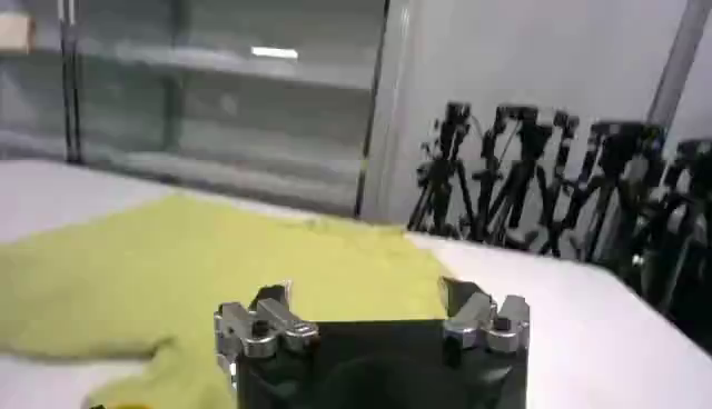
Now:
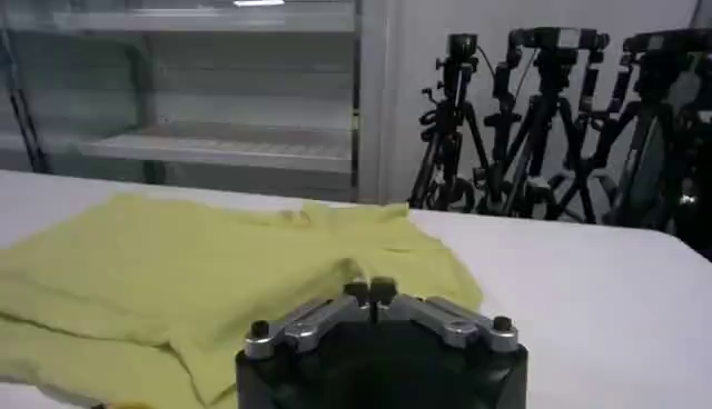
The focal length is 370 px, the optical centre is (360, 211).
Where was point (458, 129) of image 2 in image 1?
[450, 180]
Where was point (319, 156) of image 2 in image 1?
[328, 189]
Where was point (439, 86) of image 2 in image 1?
[436, 142]
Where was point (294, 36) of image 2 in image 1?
[315, 86]
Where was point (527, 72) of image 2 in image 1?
[511, 141]
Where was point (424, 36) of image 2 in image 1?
[426, 100]
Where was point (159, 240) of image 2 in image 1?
[215, 229]
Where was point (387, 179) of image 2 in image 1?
[382, 220]
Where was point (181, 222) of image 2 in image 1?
[229, 220]
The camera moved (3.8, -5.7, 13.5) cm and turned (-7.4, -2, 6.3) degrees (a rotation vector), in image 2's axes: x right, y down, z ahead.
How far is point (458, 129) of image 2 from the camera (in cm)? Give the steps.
Match in image 1: (450, 180)
Lens distortion: small
Corrected for the turn = (450, 180) rotated by (7.4, 2, -6.3) degrees = (459, 120)
Shift in y = 120 - 129 = -9 px, too small to triangulate
Estimated depth ≈ 98.7 cm
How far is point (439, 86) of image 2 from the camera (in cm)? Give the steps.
Match in image 1: (436, 142)
Lens distortion: small
Corrected for the turn = (436, 142) rotated by (7.4, 2, -6.3) degrees = (441, 81)
Shift in y = 81 - 86 = -5 px, too small to triangulate
Estimated depth ≈ 108.2 cm
